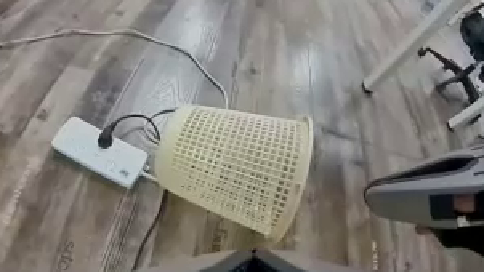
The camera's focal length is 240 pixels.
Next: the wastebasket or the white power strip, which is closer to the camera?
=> wastebasket
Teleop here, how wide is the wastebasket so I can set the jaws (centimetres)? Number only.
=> 26.1
